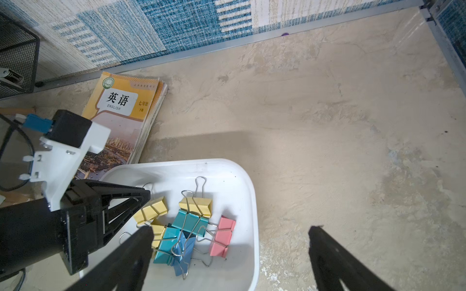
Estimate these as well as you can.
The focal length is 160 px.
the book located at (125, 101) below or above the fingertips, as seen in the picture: Above.
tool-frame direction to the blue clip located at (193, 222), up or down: Down.
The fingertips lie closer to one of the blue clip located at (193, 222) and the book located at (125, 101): the blue clip.
